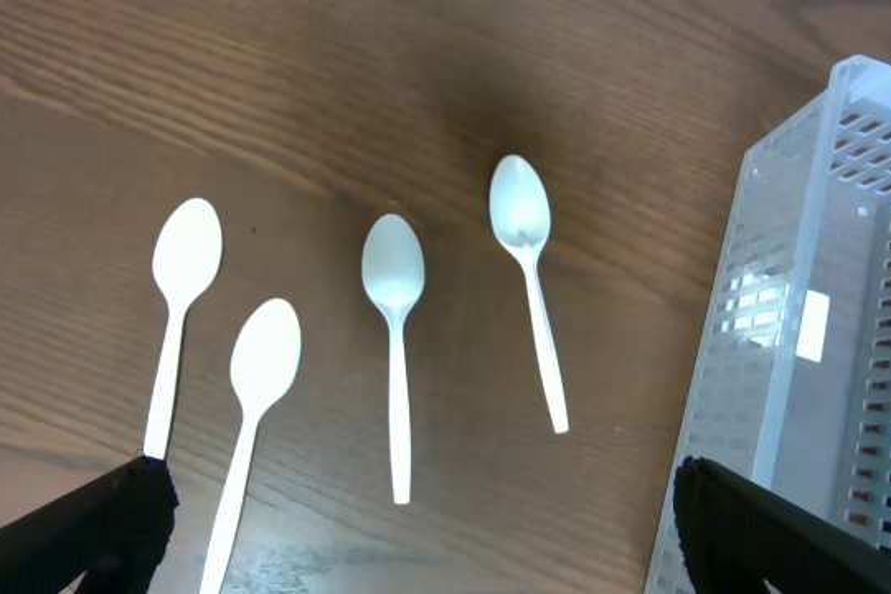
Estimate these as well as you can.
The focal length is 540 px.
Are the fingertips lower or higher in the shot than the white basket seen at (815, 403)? Lower
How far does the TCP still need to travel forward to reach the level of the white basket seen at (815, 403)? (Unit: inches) 7.9 inches
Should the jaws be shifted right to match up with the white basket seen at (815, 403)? Yes
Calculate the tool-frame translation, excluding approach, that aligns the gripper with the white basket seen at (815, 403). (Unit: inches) Right by 9.9 inches, down by 5.3 inches
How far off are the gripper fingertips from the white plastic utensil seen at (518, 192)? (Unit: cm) 26.1 centimetres
